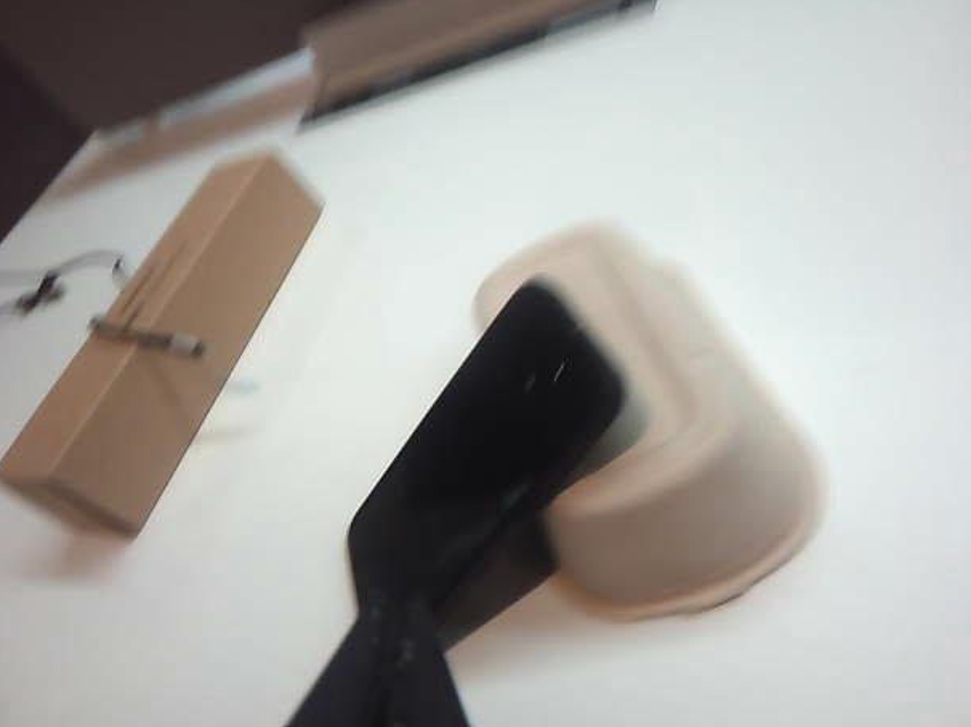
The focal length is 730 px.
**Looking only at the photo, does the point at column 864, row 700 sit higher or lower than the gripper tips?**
lower

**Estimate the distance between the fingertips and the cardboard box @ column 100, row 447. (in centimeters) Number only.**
38.9

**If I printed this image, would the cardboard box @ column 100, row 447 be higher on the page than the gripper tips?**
yes

